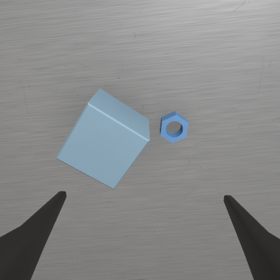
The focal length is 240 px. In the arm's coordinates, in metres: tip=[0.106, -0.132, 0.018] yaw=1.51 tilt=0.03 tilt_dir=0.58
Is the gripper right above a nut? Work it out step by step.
Nut: pixel (177, 133)
Where the gripper would land: (144, 148)
Offset right in the image ≈ 0.025 m
Offset up in the image ≈ 0.015 m
Image right, in the arm's axes = (cos(yaw), sin(yaw)) = (cos(1.51), sin(1.51)) = (0.061, 0.998)
Image up, in the arm's axes = (-sin(yaw), cos(yaw)) = (-0.998, 0.061)
Move = offset right × image right + offset up × image up = 0.025 × (0.061, 0.998) + 0.015 × (-0.998, 0.061) = (-0.013, 0.026) m
New position = tip + move = (0.106, -0.132) + (-0.013, 0.026) = (0.093, -0.106) m
Distance to move = √((-0.013)² + 0.026²) = 0.029 m
Lined up (within 0.02 m)? 0.029 ≥ 0.02, so no
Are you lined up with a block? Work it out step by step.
Block: pixel (105, 139)
Where the gripper would land: (144, 148)
Offset right in the image ≈ -0.024 m
Offset up in the image ≈ 0.025 m
Image right, in the arm's axes = (cos(yaw), sin(yaw)) = (cos(1.51), sin(1.51)) = (0.061, 0.998)
Image up, in the arm's axes = (-sin(yaw), cos(yaw)) = (-0.998, 0.061)
Move = offset right × image right + offset up × image up = -0.024 × (0.061, 0.998) + 0.025 × (-0.998, 0.061) = (-0.026, -0.022) m
New position = tip + move = (0.106, -0.132) + (-0.026, -0.022) = (0.080, -0.154) m
Distance to move = √((-0.026)² + (-0.022)²) = 0.034 m
Lined up (within 0.02 m)? 0.034 ≥ 0.02, so no
